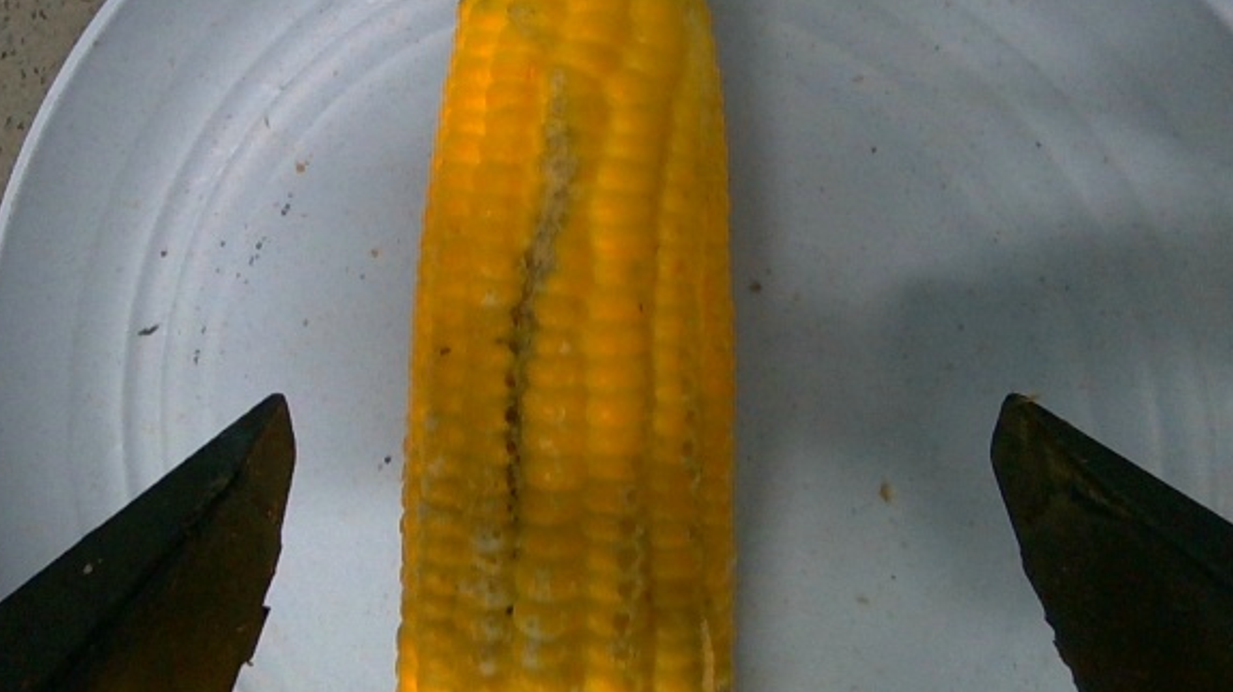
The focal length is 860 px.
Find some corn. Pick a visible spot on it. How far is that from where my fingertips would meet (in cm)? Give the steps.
Where the fingertips would meet: at (623, 417), depth ≈ 10.0 cm
Corn: at (570, 546), depth ≈ 10.4 cm
Forward = object depth - fingertip depth = 10.4 - 10.0 = 0.4 cm
Right of the fingertips ≈ -0.6 cm
Down from the fingertips ≈ 1.7 cm
Straight-line distance = sqrt(forward^2 + right^2 + down^2) = sqrt(0.4^2 + (-0.6)^2 + 1.7^2) = 1.8 cm
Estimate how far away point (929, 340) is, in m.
0.136
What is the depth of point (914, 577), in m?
0.137
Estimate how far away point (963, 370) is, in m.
0.135
